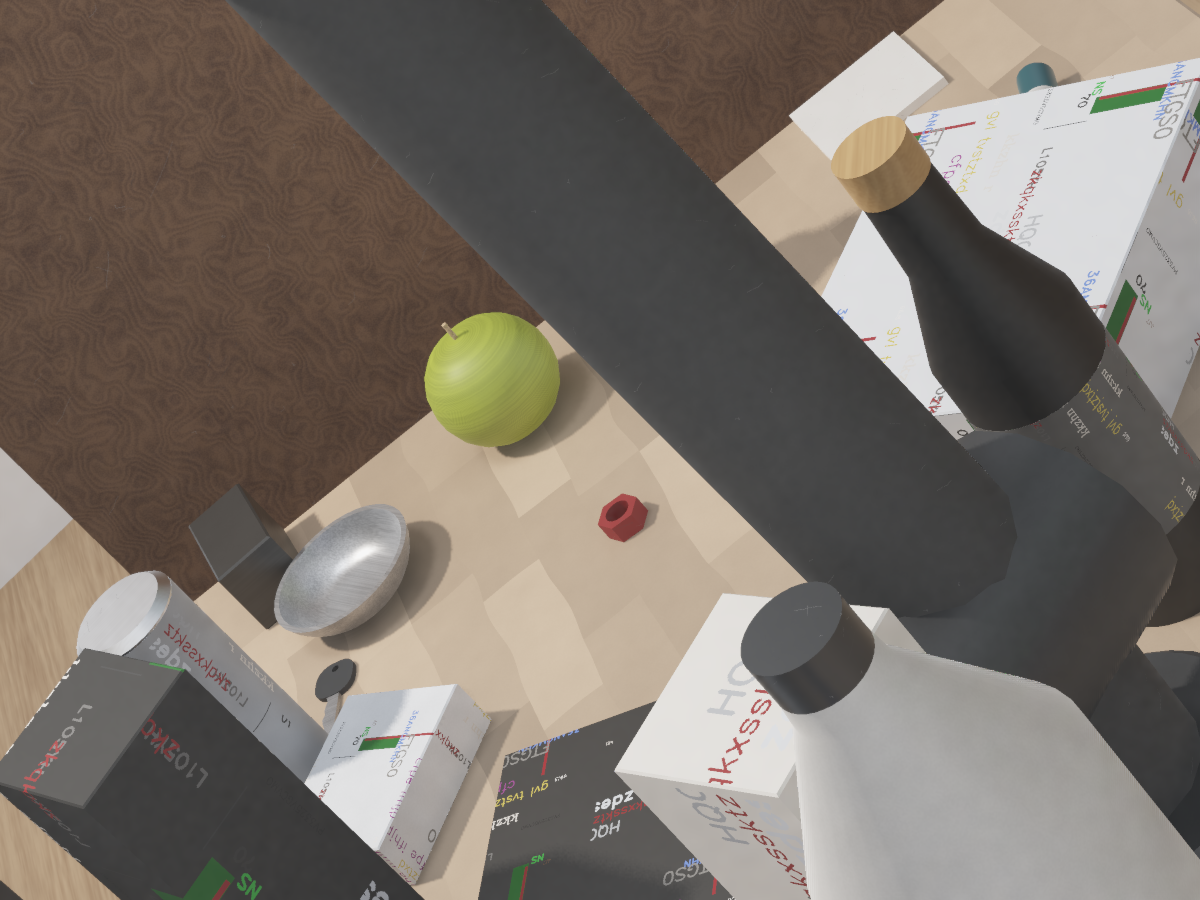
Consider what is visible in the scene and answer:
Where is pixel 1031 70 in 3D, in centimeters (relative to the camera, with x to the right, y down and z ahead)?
(20.2, -17.8, 144.2)

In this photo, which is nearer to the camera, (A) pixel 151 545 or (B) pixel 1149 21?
(B) pixel 1149 21

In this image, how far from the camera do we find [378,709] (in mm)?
1384

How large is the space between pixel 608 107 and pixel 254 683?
530mm

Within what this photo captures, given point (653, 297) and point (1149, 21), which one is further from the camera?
point (1149, 21)

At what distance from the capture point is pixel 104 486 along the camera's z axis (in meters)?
1.651

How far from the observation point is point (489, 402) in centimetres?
148.3

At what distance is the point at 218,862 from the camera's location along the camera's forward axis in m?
1.175

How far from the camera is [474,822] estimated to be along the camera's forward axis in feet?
4.375

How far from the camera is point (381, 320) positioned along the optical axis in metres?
1.653

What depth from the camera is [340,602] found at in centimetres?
151.1

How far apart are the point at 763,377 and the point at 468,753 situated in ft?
1.505

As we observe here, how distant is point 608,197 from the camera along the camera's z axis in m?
0.915

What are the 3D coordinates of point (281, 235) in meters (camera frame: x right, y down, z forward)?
(-0.167, -0.112, 1.614)

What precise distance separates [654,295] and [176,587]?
0.489m

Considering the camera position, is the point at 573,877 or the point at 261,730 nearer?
the point at 573,877
